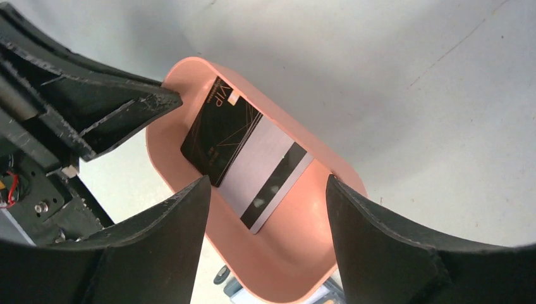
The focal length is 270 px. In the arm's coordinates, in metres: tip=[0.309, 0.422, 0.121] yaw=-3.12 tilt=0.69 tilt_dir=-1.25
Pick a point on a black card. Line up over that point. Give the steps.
Black card: pixel (225, 121)
Going straight down, the gripper lands at: (286, 156)
Error right in the image ≈ -0.057 m
Error up in the image ≈ 0.021 m
Image right, in the arm's axes = (cos(yaw), sin(yaw)) = (cos(-3.12), sin(-3.12)) = (-1.000, -0.022)
Image up, in the arm's axes = (-sin(yaw), cos(yaw)) = (0.022, -1.000)
Move = error right · image right + error up · image up = -0.057 · (-1.000, -0.022) + 0.021 · (0.022, -1.000) = (0.057, -0.020) m
Target = tip + move = (0.309, 0.422) + (0.057, -0.020) = (0.366, 0.402) m
Length of the move = √(0.057² + (-0.020)²) = 0.060 m
Lined up already (within 0.02 m)? 0.060 ≥ 0.02, so no
